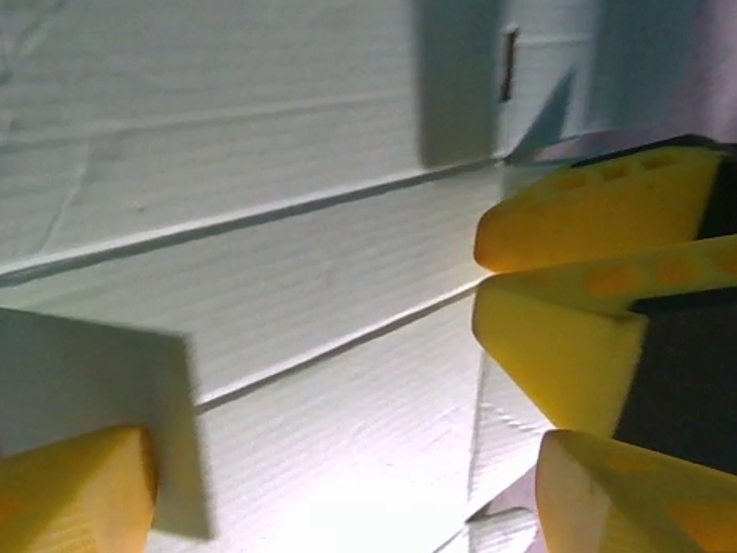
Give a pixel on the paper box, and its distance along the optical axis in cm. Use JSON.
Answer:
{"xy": [304, 172], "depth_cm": 14.0}

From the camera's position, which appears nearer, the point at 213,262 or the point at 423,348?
the point at 213,262

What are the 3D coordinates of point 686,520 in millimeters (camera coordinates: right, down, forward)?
(36, 27, 73)

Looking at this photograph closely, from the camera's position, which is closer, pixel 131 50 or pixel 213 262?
pixel 131 50

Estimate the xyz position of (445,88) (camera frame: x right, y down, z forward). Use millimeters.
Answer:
(21, -50, 164)

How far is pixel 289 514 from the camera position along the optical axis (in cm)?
17.2

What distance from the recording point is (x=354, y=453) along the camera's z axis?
0.183 metres

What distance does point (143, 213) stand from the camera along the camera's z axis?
116 mm

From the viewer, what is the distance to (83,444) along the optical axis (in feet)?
0.268

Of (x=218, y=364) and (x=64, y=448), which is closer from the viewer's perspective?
(x=64, y=448)

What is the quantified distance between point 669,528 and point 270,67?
10.4 centimetres

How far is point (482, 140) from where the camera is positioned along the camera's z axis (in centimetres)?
18.2

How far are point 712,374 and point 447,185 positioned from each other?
8.5 cm

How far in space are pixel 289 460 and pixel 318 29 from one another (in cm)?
10.8

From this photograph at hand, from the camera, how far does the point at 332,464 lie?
0.178 meters

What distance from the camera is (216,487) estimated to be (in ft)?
0.494

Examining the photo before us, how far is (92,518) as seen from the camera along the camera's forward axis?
0.241 feet

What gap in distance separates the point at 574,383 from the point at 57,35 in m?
0.114
